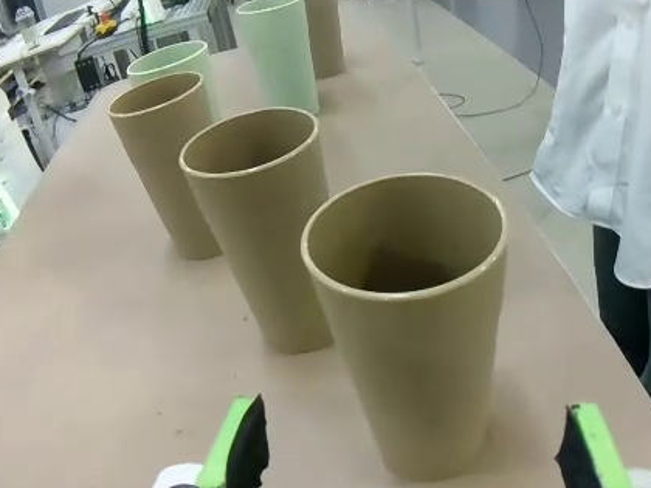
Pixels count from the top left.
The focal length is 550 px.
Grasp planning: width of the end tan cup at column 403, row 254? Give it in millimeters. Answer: ~76 millimeters
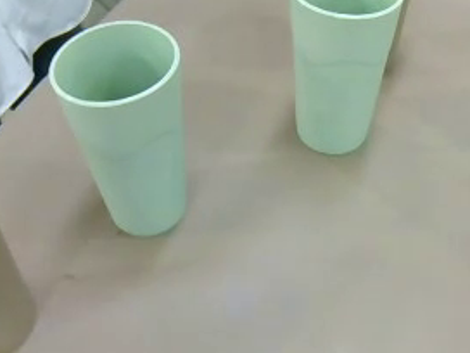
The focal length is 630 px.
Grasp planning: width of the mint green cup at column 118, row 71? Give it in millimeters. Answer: ~76 millimeters
